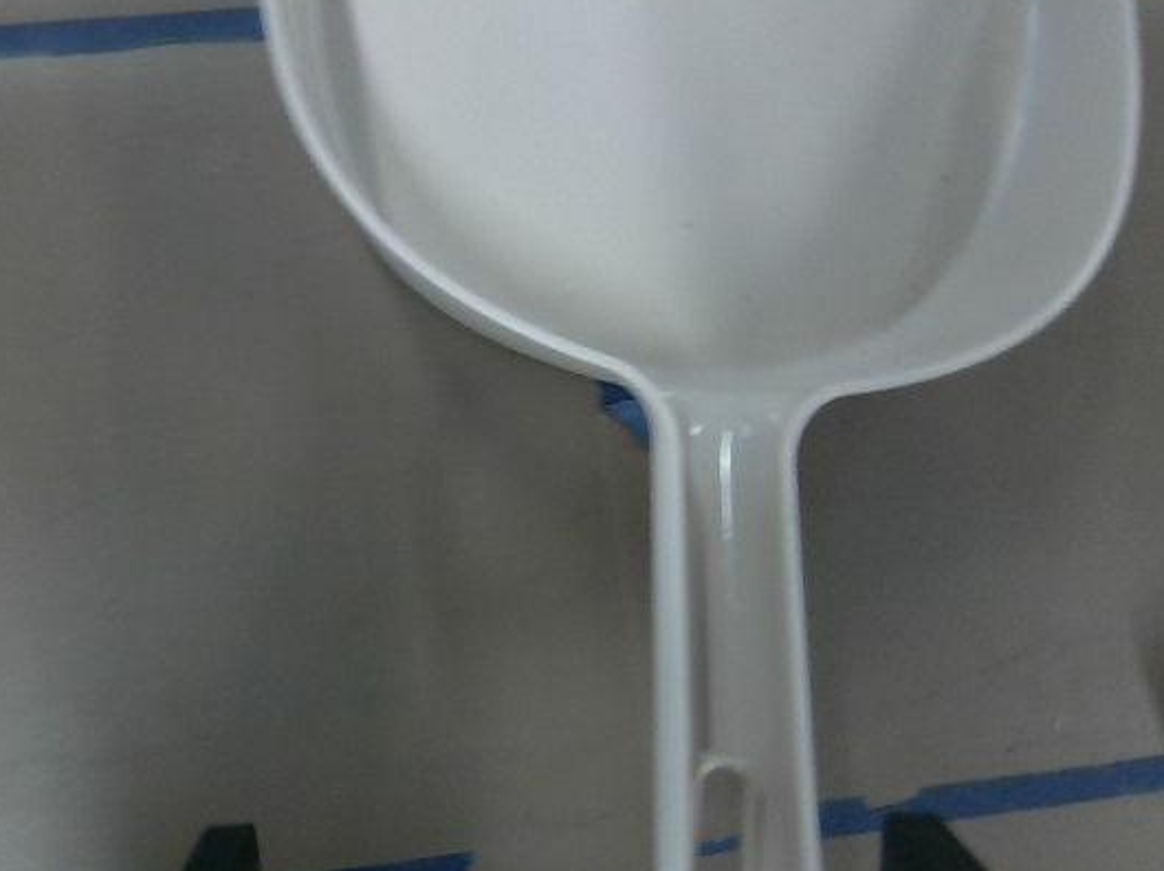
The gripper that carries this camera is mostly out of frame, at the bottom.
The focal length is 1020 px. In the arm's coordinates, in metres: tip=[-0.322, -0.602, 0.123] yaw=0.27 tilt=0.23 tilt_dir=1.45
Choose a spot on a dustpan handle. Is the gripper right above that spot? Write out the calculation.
Dustpan handle: at (729, 601)
Where the gripper would land: (500, 729)
Error right in the image ≈ 0.042 m
Error up in the image ≈ 0.035 m
Image right, in the arm's axes = (cos(yaw), sin(yaw)) = (cos(0.27), sin(0.27)) = (0.964, 0.267)
Image up, in the arm's axes = (-sin(yaw), cos(yaw)) = (-0.267, 0.964)
Move = error right × image right + error up × image up = 0.042 × (0.964, 0.267) + 0.035 × (-0.267, 0.964) = (0.031, 0.045) m
Goal = tip + move = (-0.322, -0.602) + (0.031, 0.045) = (-0.291, -0.557) m
Distance to move = √(0.031² + 0.045²) = 0.055 m
Lined up (within 0.02 m)? 0.055 ≥ 0.02, so no
